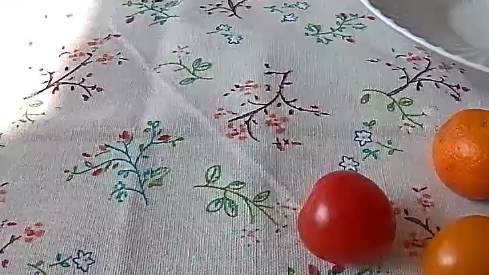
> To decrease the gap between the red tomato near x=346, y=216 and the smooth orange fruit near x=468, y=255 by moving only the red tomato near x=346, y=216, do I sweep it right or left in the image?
Right.
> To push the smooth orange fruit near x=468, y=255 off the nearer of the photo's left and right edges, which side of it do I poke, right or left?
Left.
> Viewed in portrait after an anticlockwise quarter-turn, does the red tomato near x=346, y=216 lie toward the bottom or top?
Top.
